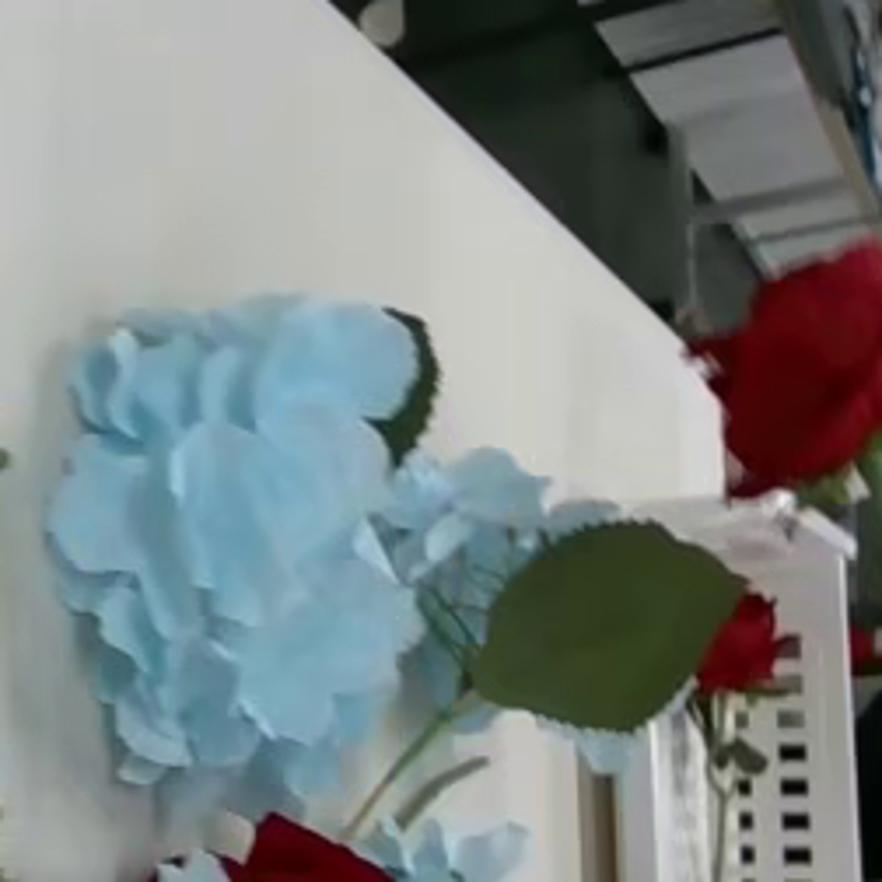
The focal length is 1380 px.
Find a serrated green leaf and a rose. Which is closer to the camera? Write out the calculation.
Serrated green leaf: at (614, 628), depth ≈ 53.8 cm
Rose: at (747, 666), depth ≈ 88.0 cm
Compare the depths: 53.8 < 88.0
Closer to the camera: serrated green leaf
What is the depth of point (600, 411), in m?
0.889
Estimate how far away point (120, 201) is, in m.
0.451
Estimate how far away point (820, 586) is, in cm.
99.5
